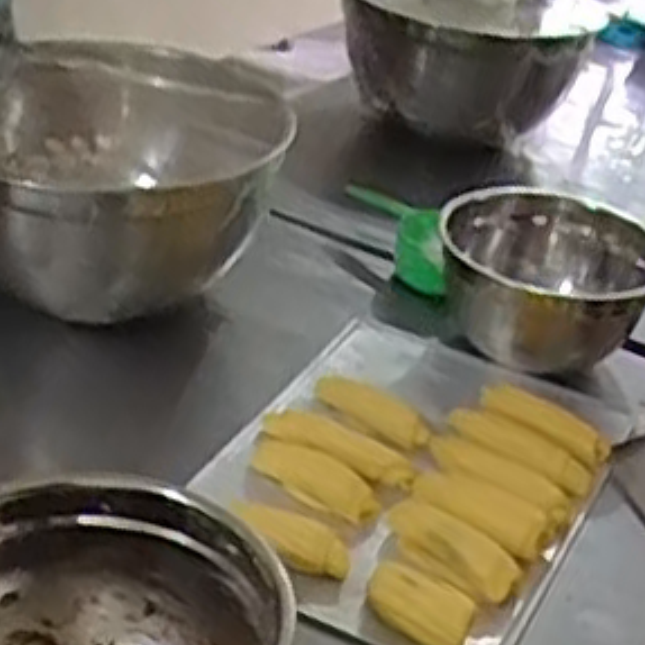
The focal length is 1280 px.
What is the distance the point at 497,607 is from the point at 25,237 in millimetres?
440

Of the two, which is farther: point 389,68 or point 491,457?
point 389,68

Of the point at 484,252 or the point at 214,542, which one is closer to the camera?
the point at 214,542

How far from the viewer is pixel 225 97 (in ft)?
3.490

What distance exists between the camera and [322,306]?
114.8 centimetres

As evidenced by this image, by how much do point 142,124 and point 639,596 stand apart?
0.573m

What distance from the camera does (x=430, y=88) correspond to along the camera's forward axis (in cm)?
140.0

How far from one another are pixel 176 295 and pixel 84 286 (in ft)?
0.270

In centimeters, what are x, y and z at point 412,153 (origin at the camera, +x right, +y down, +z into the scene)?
(10.1, -19.0, 146.6)

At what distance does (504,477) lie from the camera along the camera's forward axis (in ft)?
2.936

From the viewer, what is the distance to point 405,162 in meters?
1.458

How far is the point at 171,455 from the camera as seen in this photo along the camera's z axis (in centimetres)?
106.6

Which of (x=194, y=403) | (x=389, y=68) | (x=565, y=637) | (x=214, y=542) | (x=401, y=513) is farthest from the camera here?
(x=389, y=68)

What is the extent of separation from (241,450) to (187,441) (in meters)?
0.154

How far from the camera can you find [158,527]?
0.712 metres

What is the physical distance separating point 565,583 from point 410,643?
0.126 meters

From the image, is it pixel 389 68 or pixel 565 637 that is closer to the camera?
pixel 565 637

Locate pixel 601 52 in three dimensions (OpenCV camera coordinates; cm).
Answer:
(41.4, -39.9, 194.6)

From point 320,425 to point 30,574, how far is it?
0.939 ft

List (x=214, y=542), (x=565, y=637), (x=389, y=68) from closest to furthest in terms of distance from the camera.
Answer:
(x=214, y=542) < (x=565, y=637) < (x=389, y=68)

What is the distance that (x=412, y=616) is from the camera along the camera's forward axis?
0.782m

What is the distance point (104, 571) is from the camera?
2.385 feet

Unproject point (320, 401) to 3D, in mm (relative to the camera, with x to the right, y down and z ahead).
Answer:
(-2, 62, 996)
